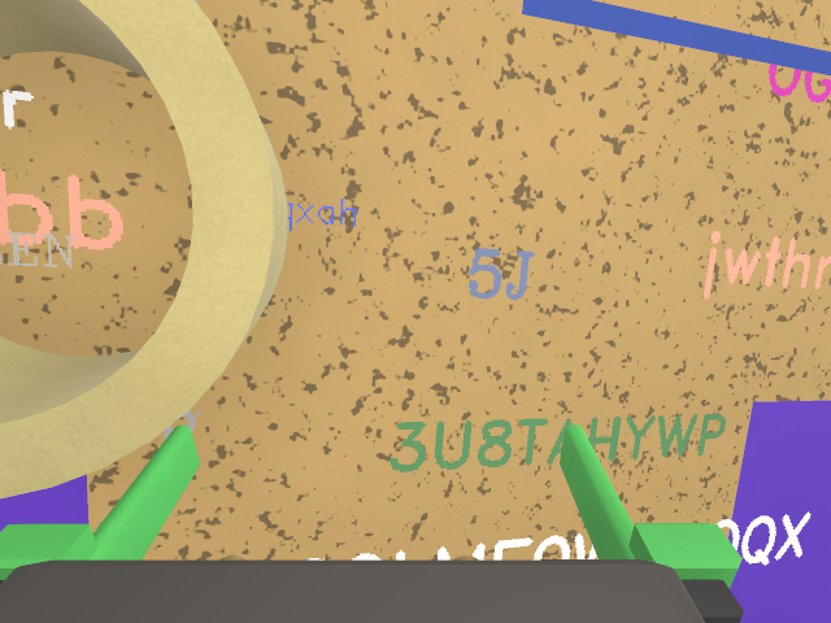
side shift to align with the roll of tape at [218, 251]	2.5 centimeters to the left
vertical error from the gripper axis to the roll of tape, wrist view	5.7 centimeters up
point [556, 465] forward distance from tips along the gripper's pointing direction	3.0 centimeters
tool-frame move to point [779, 170]	14.0 centimeters to the right, 6.1 centimeters up, 7.5 centimeters forward
left-right and up-down from the gripper axis to point [556, 465]	5.9 centimeters to the right, 3.5 centimeters down
